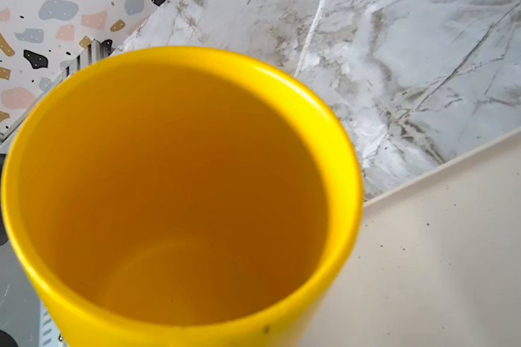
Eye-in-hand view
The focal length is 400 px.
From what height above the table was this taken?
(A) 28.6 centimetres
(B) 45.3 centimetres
(A) 28.6 centimetres
